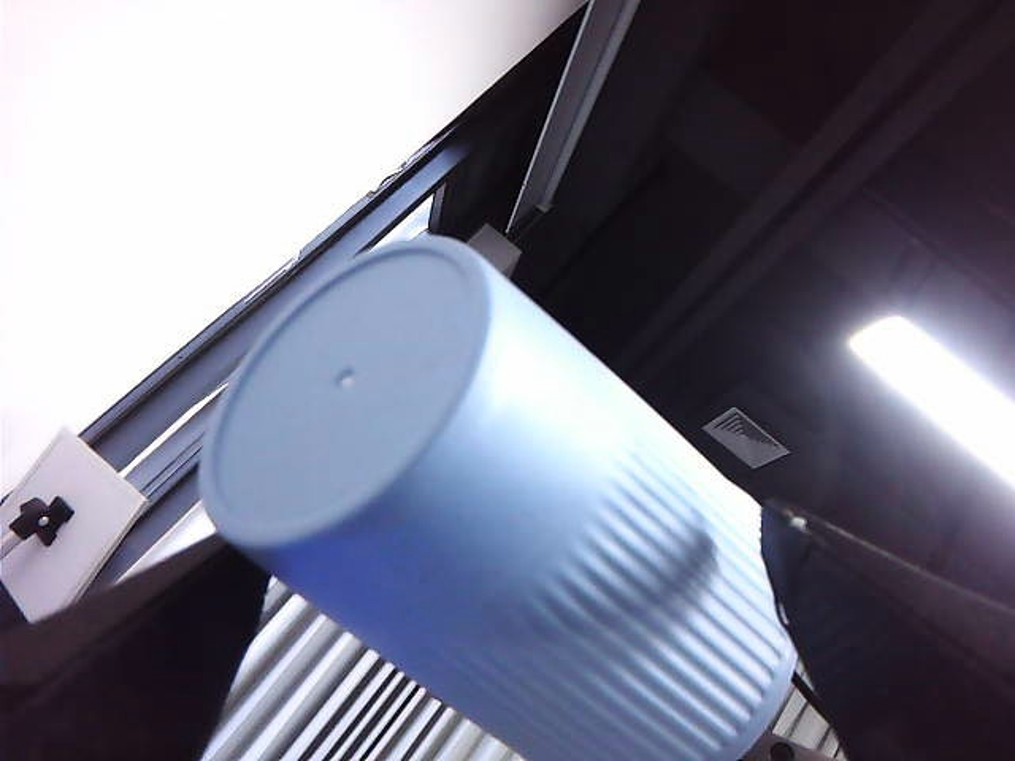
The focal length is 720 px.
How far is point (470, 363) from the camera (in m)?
0.10
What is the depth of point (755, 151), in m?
2.48
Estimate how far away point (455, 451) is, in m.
0.10
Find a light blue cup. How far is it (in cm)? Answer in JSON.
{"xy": [424, 455], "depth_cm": 9.6}
